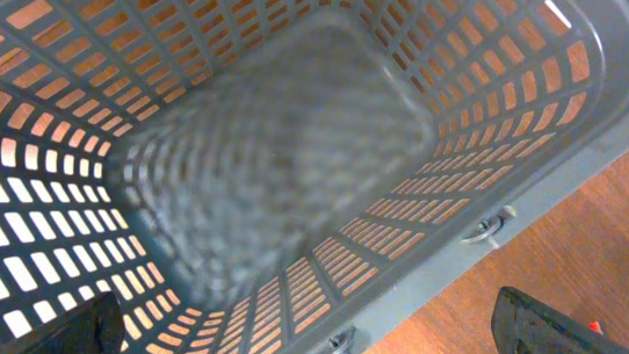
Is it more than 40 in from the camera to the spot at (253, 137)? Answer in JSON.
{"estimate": false}

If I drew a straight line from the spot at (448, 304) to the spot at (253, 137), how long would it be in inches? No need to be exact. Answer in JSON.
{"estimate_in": 12}

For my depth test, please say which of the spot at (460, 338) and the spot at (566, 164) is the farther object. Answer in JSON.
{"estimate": "spot at (460, 338)"}

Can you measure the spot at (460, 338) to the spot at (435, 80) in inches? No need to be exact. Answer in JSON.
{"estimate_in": 12}

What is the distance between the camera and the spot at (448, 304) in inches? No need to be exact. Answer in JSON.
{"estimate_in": 18}

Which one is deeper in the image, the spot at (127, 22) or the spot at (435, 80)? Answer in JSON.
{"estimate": "spot at (435, 80)"}

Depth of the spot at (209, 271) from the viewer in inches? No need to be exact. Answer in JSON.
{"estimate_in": 17}

